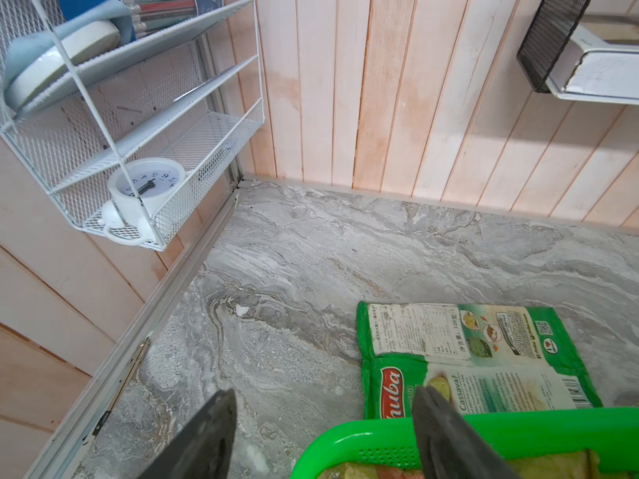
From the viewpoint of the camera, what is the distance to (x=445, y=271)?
43.7 centimetres

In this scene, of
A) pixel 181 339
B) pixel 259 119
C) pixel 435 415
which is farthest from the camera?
pixel 259 119

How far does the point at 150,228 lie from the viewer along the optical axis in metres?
0.30

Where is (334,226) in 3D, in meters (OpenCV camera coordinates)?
(0.029, -0.022, 0.511)

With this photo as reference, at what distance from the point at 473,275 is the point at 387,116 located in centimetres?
30.4

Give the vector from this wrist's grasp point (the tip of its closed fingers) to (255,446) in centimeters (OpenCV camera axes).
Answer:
(-7.3, 16.4, 20.2)

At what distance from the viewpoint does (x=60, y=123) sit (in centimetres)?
28.7

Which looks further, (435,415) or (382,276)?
(382,276)

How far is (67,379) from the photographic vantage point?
35.2 cm

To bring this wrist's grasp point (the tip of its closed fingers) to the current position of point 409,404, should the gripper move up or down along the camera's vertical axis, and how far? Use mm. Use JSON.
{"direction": "down", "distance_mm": 125}

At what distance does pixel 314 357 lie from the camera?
35.7 cm

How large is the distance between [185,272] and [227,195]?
0.19m

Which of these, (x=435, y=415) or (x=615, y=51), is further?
(x=615, y=51)

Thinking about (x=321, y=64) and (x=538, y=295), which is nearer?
(x=538, y=295)

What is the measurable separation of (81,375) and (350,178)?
54.6 cm

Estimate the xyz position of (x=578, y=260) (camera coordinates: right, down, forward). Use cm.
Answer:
(44.1, 3.3, 44.5)

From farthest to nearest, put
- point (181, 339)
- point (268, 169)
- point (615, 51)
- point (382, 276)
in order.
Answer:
1. point (268, 169)
2. point (382, 276)
3. point (181, 339)
4. point (615, 51)

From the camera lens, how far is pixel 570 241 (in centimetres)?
47.2

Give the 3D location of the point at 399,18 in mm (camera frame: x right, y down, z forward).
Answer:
(120, -309, 404)

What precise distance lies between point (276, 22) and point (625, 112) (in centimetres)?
57.8

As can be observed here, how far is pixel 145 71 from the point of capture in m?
0.38

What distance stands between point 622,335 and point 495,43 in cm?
43.3

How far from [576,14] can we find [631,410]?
346 millimetres

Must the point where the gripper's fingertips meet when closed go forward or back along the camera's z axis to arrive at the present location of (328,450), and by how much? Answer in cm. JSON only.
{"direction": "forward", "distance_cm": 12.1}

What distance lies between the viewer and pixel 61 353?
34.0 cm

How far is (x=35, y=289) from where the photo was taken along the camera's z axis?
30.6 cm

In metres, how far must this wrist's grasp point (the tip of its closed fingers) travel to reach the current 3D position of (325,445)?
0.16
